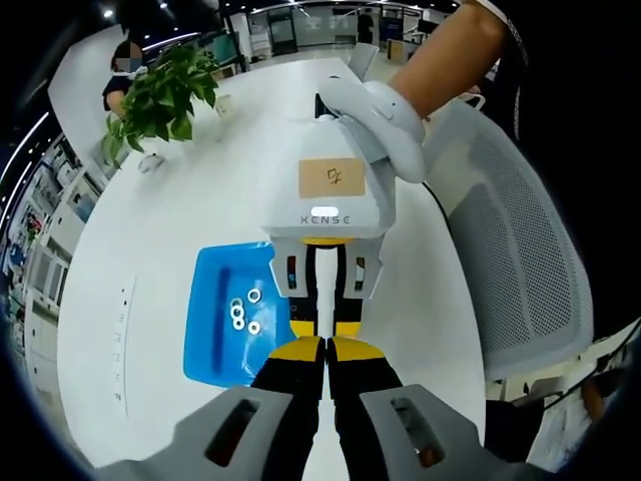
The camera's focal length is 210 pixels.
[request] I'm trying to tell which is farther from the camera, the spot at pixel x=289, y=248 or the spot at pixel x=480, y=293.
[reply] The spot at pixel x=480, y=293.
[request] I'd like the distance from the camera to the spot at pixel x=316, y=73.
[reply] 827 mm.
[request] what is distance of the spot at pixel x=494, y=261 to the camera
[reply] 245 mm.
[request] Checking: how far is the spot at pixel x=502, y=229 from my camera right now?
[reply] 236 mm.
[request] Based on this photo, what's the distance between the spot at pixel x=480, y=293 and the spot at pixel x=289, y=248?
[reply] 297 mm.
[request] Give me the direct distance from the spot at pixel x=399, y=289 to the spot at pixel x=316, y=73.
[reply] 1087 mm.
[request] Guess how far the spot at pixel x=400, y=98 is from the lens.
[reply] 66 mm.
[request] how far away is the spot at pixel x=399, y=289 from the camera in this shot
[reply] 255 mm.
